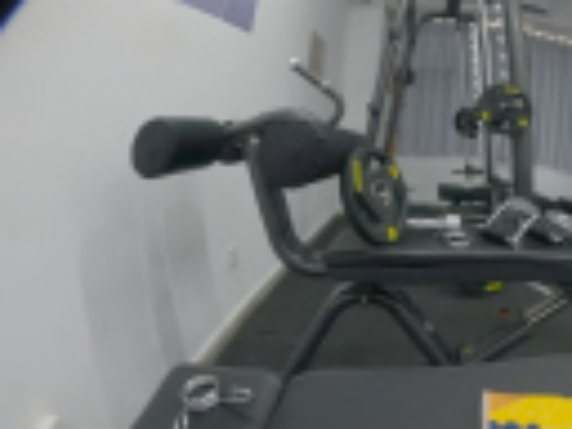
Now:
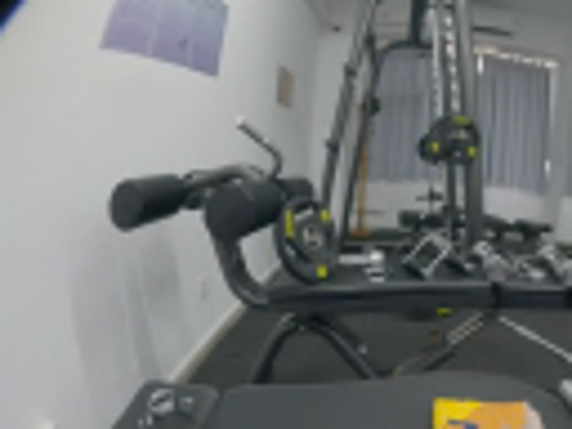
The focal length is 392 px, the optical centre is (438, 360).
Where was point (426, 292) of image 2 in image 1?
[514, 262]
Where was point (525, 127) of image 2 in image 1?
[560, 106]
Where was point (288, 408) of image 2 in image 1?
[387, 401]
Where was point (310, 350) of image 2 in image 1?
[352, 328]
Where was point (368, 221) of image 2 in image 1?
hidden
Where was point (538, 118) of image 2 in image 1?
out of view
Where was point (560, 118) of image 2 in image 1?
out of view
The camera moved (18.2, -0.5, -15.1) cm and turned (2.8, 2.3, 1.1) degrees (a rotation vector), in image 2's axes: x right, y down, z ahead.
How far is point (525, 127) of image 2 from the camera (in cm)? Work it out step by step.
Same point in image 1: (560, 106)
Lens distortion: too large to triangulate
Depth by eye ≈ 436.0 cm
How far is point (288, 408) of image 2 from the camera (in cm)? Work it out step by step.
Same point in image 1: (387, 401)
Lens distortion: too large to triangulate
Depth by eye ≈ 66.5 cm
